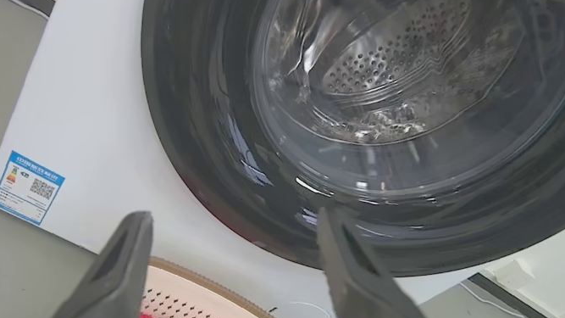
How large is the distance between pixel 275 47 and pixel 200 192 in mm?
187

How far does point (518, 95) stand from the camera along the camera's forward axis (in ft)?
1.54

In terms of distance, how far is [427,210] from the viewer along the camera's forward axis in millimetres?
529

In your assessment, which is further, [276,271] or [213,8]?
[276,271]

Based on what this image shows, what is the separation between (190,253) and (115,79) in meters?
0.30

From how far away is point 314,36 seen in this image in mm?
457

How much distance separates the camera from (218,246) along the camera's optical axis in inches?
24.51

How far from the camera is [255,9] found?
42.0 cm

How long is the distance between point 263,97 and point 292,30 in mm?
77

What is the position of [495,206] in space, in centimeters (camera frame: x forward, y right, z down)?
(49.4, 24.2, 5.5)

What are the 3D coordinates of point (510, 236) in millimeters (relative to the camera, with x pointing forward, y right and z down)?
(505, 267, 91)

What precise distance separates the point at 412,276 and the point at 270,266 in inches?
8.30

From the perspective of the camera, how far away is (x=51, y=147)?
55.0 centimetres

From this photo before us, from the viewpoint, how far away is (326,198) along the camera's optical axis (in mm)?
523

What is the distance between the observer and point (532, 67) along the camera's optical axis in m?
0.44

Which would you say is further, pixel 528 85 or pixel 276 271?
pixel 276 271

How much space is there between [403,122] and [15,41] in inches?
35.50

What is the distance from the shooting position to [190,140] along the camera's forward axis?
18.33 inches

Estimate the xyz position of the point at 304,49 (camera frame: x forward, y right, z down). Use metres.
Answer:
(0.465, 0.023, -0.118)

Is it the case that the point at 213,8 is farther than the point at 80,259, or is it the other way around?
the point at 80,259

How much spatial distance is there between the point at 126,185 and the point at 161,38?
0.24 metres
